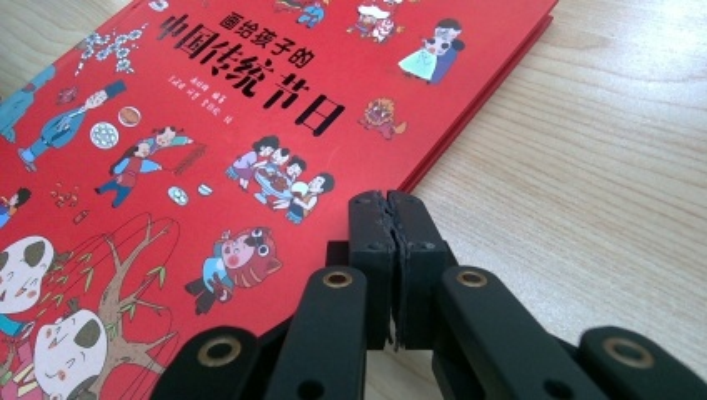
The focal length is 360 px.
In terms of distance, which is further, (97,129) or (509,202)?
(97,129)

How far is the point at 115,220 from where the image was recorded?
0.353 ft

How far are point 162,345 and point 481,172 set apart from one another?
0.349ft

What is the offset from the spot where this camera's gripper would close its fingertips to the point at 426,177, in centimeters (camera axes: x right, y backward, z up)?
(1.5, -0.8, 1.4)

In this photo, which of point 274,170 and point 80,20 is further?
point 80,20

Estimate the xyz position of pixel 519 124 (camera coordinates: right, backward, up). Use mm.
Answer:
(58, -126, 26)

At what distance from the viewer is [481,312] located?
6.0cm

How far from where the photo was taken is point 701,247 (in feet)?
0.324

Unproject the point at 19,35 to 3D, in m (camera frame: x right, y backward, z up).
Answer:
(-0.194, -0.210, 0.095)

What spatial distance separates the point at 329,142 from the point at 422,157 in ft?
0.090

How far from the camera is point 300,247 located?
3.64 inches

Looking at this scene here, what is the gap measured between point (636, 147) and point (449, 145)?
0.058 m

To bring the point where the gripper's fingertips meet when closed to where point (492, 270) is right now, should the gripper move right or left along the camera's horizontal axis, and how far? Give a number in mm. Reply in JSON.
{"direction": "right", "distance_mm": 33}

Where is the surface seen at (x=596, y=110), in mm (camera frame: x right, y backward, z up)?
(83, -123, 30)

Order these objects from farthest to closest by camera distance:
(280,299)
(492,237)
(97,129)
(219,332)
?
(97,129)
(492,237)
(280,299)
(219,332)

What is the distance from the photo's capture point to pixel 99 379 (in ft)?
0.334

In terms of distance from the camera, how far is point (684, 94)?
11.9 cm

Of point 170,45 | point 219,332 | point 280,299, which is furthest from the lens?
point 170,45

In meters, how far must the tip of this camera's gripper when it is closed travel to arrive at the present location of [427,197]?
0.019

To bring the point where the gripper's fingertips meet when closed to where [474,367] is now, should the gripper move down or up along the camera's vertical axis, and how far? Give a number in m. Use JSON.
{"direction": "down", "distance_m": 0.019}

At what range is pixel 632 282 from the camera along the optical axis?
0.098 meters

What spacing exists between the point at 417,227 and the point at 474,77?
5.7cm

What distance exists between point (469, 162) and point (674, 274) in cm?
6.3

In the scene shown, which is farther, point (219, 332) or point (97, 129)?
point (97, 129)

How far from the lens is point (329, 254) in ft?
0.272

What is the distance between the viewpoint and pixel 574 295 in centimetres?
10.0

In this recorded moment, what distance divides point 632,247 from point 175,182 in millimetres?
135
